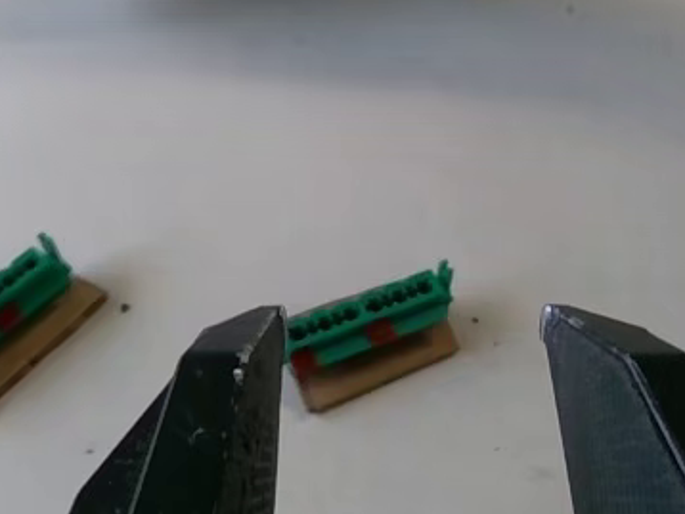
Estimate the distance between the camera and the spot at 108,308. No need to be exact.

0.21 meters.

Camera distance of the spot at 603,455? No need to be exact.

0.08 meters.

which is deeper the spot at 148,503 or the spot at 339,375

The spot at 339,375.

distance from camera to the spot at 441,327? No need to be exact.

0.20 meters.

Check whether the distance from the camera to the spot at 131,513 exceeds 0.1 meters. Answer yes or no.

No.

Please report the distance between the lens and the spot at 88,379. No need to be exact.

0.20 meters.

